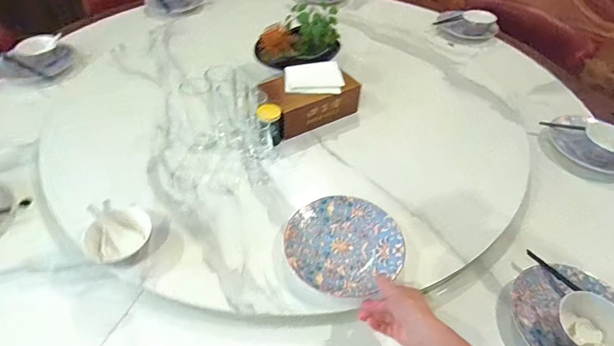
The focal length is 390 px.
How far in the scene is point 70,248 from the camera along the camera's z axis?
29.08 inches

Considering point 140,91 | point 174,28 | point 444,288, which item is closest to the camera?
point 444,288

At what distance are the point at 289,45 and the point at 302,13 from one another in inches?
3.25

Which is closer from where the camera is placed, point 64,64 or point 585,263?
point 585,263

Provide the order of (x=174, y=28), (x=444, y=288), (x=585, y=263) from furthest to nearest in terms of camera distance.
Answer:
(x=174, y=28), (x=585, y=263), (x=444, y=288)

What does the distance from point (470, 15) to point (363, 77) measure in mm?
471

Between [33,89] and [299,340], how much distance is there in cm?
99.9

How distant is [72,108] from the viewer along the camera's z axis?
3.326 ft

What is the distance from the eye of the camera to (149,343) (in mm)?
611

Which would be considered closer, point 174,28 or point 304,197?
point 304,197

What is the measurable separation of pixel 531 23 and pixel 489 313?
1.483m

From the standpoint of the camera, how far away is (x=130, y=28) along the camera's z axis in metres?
1.307

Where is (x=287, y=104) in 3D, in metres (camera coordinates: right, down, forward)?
(-0.043, -0.154, 0.878)

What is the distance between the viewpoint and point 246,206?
30.35 inches

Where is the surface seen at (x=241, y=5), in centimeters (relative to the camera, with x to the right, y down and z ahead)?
(-24.8, -63.4, 147.9)

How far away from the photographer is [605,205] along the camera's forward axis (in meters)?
0.863

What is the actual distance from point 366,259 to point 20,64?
112.0 cm

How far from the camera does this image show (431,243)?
2.432 feet

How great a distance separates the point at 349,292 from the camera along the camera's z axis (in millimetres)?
622

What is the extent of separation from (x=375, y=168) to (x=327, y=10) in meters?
0.508

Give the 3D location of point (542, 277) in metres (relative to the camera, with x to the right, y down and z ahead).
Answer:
(0.418, 0.186, 0.694)

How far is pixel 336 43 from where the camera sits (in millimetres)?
1051

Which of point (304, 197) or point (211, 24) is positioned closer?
point (304, 197)
